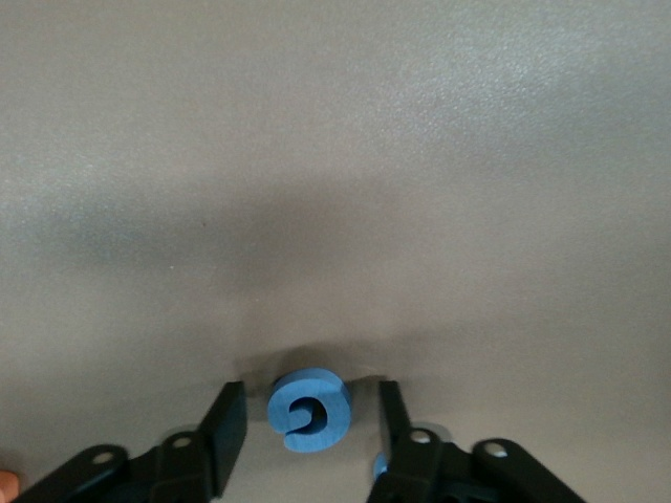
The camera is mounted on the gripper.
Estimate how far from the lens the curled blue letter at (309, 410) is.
Roughly 6.2 in.
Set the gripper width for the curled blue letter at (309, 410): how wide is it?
Roughly 1.3 in.
